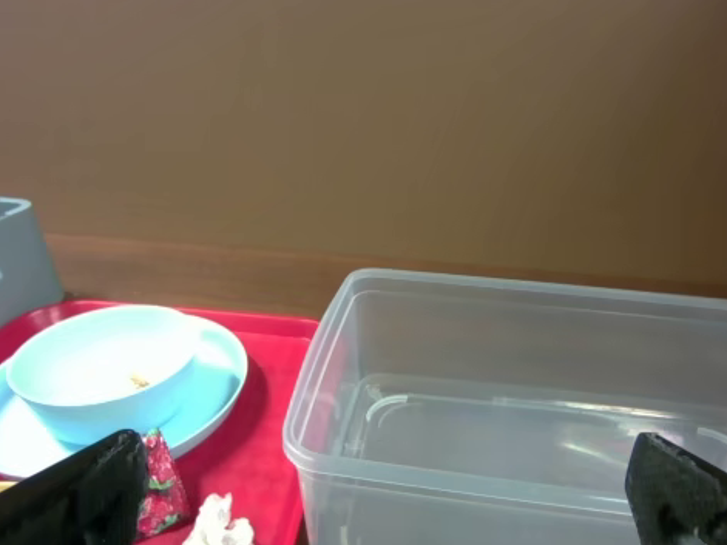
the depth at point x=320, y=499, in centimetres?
roughly 22.0 cm

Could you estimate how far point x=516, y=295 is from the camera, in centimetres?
roughly 34.0 cm

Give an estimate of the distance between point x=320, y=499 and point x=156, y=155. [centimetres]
roughly 51.8 cm

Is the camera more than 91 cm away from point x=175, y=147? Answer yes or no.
no

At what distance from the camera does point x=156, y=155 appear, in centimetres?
roughly 61.6 cm

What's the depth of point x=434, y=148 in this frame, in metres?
roughly 0.565 m

